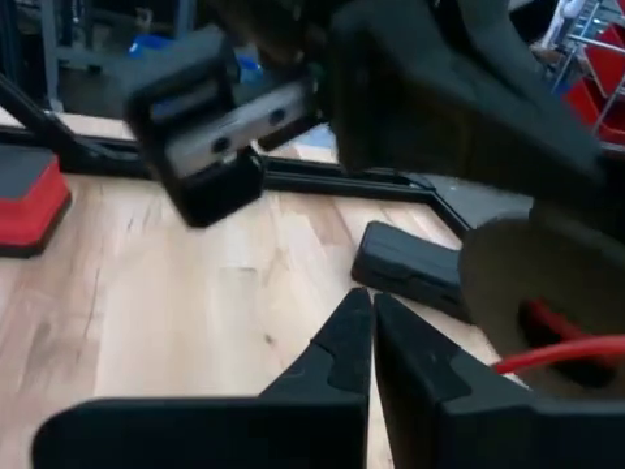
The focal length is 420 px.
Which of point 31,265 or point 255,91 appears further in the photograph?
point 31,265

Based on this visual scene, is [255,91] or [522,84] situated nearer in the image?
[522,84]

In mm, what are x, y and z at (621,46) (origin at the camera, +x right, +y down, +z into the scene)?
(1808, -1101, 2357)

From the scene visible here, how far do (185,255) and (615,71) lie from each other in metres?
2.879

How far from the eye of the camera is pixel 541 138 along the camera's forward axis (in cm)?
10.5

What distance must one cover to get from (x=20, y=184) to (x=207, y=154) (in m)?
0.334

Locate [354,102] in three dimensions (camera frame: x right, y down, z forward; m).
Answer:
(0.013, -0.041, 0.129)

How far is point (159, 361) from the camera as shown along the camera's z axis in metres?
0.319

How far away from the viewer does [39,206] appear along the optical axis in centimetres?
38.5

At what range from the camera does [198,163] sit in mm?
129

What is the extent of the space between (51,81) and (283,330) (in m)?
2.260

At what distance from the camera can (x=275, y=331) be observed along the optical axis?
37.1cm

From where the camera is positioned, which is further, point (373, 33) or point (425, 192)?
point (425, 192)

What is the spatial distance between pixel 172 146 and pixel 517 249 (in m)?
0.096

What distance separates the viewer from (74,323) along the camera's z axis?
0.330 m

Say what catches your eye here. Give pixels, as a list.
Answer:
- red cord (565, 355)

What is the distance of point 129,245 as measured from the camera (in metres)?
0.421

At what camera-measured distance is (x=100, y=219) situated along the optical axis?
0.446 metres
